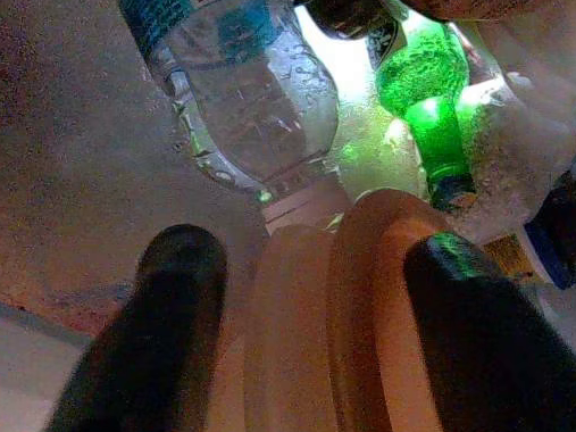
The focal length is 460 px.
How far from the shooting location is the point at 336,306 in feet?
0.293

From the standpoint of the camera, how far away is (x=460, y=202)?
29.9 cm

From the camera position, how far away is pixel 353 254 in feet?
0.329

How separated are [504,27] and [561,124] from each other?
84 millimetres

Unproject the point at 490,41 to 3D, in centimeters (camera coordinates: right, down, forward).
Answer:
(13.0, -11.2, 29.8)

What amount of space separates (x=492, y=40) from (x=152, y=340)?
30.6cm

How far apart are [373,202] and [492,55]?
23.9 cm

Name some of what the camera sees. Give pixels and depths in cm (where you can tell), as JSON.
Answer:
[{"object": "green bottle", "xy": [424, 91], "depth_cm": 31.2}, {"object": "clear water bottle", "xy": [235, 79]}, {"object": "orange container", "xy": [336, 340], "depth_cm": 8.6}]

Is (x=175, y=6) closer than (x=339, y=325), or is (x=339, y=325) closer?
(x=339, y=325)

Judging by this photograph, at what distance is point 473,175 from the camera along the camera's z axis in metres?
0.302

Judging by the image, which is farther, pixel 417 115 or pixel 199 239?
pixel 417 115

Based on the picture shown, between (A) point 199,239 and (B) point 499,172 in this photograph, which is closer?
(A) point 199,239

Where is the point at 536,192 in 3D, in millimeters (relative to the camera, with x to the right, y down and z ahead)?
(174, -16, 323)

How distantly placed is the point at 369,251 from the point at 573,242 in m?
0.356

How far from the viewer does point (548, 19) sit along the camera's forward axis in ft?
0.872

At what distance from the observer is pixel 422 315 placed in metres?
0.087

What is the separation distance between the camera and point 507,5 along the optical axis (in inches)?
9.91

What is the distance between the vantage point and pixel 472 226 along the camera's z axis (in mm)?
315
